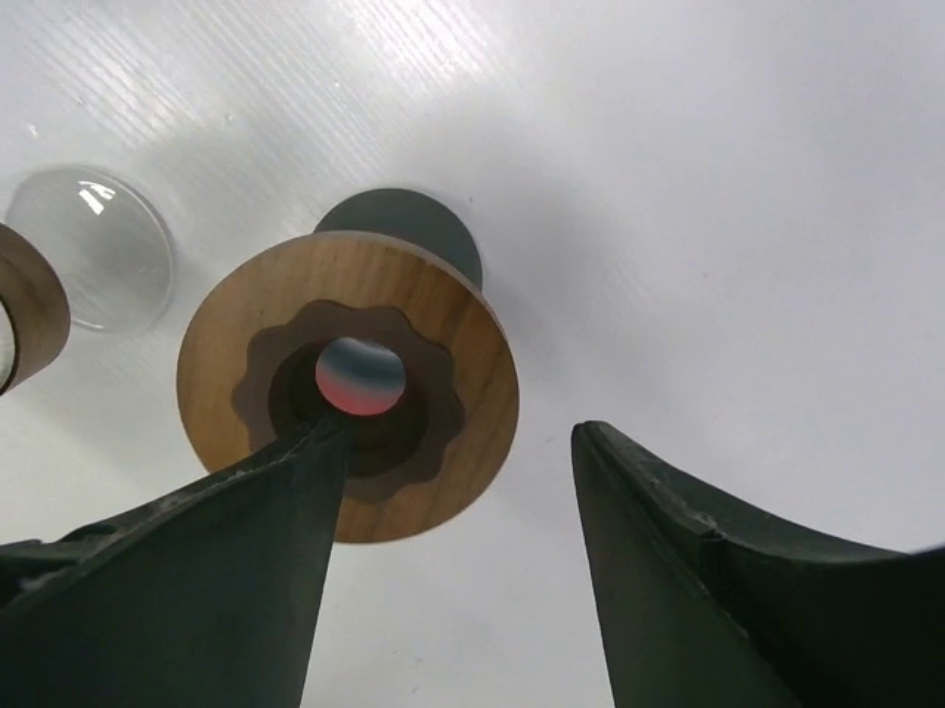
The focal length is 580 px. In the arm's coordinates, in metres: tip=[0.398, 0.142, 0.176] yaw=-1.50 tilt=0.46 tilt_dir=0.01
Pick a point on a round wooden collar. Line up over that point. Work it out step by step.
Round wooden collar: at (316, 288)
Where the gripper would land: (458, 384)
Gap right in the image ≈ -0.039 m
Gap up in the image ≈ 0.029 m
Image right, in the arm's axes = (cos(yaw), sin(yaw)) = (cos(-1.50), sin(-1.50)) = (0.071, -0.997)
Image up, in the arm's axes = (-sin(yaw), cos(yaw)) = (0.997, 0.071)
Move = gap right × image right + gap up × image up = -0.039 × (0.071, -0.997) + 0.029 × (0.997, 0.071) = (0.026, 0.041) m
Target = tip + move = (0.398, 0.142) + (0.026, 0.041) = (0.424, 0.183) m
Length of the move = √(0.026² + 0.041²) = 0.049 m
Already lined up (within 0.02 m)? 0.049 ≥ 0.02, so no
